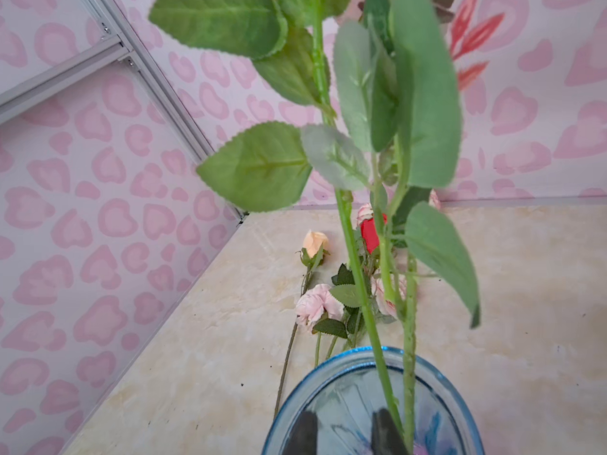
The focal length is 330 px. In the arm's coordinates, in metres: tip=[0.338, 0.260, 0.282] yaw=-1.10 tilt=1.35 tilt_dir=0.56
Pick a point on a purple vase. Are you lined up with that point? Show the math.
Purple vase: pixel (468, 444)
Spot straight below the gripper: below the picture
Error right in the picture ≈ 0.032 m
Error up in the picture ≈ 0.008 m
Picture right, in the arm's axes = (cos(yaw), sin(yaw)) = (cos(-1.10), sin(-1.10)) = (0.454, -0.891)
Picture up, in the arm's axes = (-sin(yaw), cos(yaw)) = (0.891, 0.454)
Move = error right · picture right + error up · picture up = 0.032 · (0.454, -0.891) + 0.008 · (0.891, 0.454) = (0.022, -0.025) m
New position = tip + move = (0.338, 0.260) + (0.022, -0.025) = (0.360, 0.235) m
Distance to move = √(0.022² + (-0.025)²) = 0.033 m
Lined up (within 0.02 m)? 0.033 ≥ 0.02, so no
